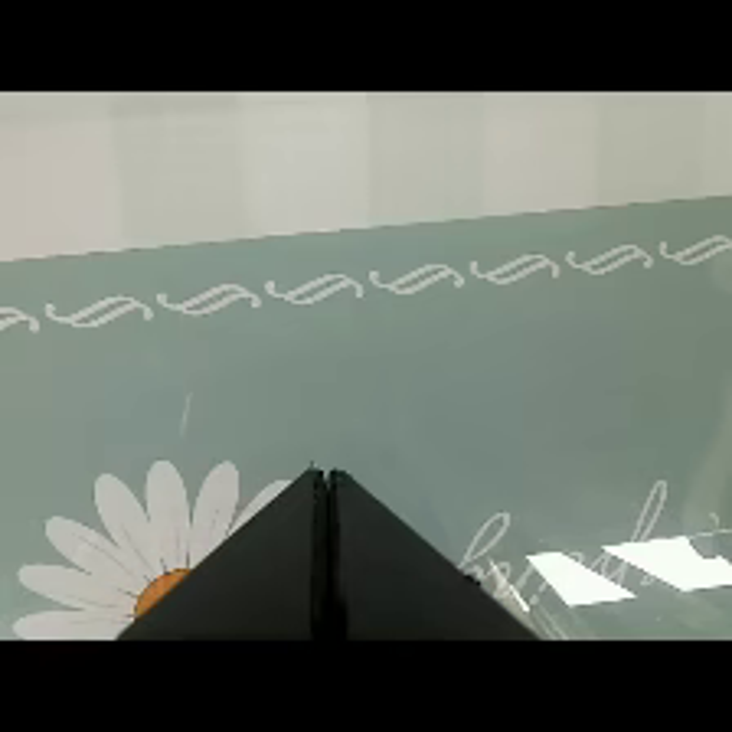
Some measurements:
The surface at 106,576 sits 270 millimeters from the camera.
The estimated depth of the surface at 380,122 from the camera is 248 millimeters.
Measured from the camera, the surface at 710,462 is 300 millimeters away.
